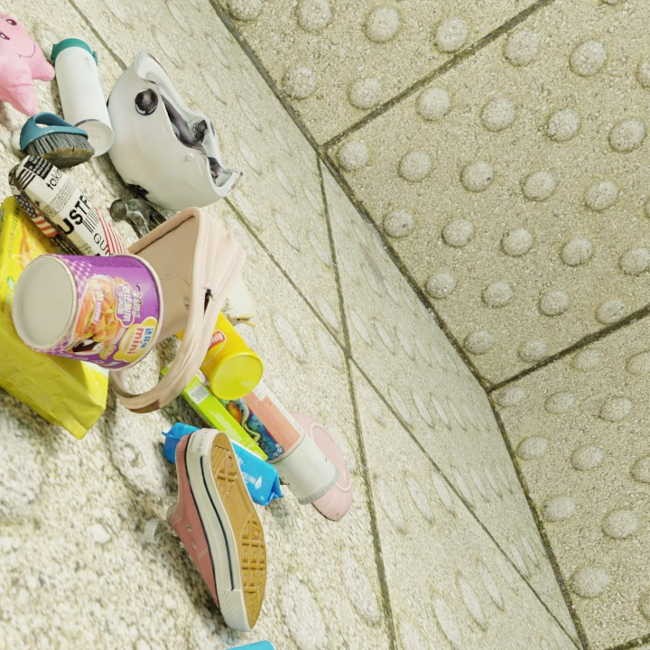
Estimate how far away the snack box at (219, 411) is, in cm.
105.8
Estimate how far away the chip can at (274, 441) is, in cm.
111.9
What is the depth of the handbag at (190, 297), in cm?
94.1
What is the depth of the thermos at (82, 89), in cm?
125.2
